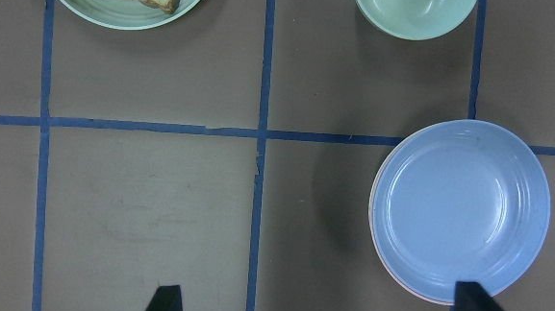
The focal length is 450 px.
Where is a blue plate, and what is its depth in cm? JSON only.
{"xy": [461, 195], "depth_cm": 51.6}
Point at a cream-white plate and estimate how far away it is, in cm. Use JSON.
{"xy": [114, 12], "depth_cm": 48.5}
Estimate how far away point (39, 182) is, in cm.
50.0
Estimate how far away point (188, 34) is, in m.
0.50
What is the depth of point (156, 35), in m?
0.50
